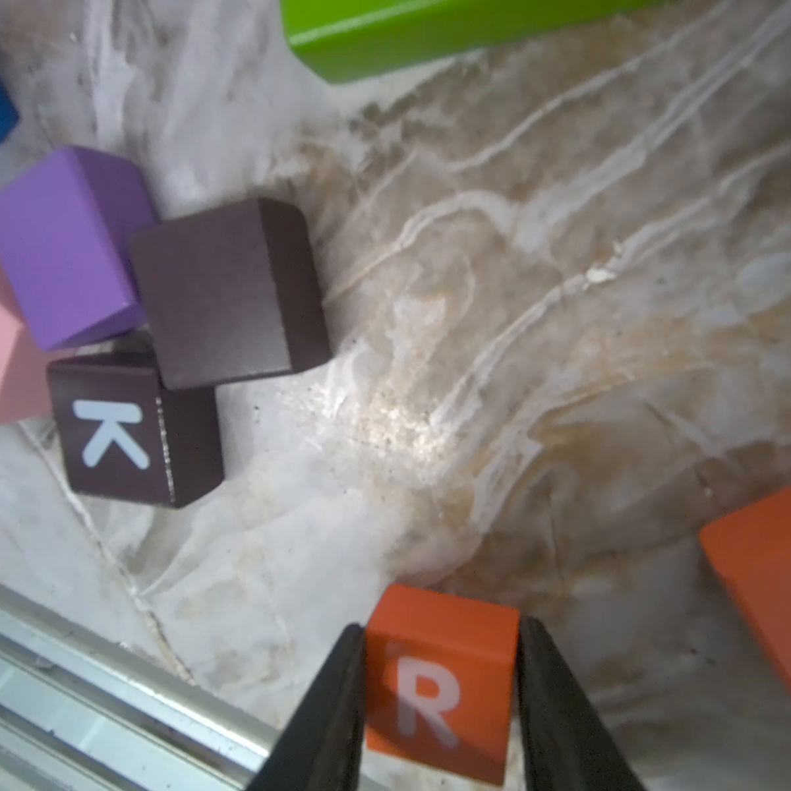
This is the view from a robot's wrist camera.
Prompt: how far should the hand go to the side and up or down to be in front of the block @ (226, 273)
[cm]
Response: 3.9 cm to the left, then 7.0 cm up

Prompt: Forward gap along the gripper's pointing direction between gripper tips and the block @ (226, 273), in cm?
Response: around 1.6 cm

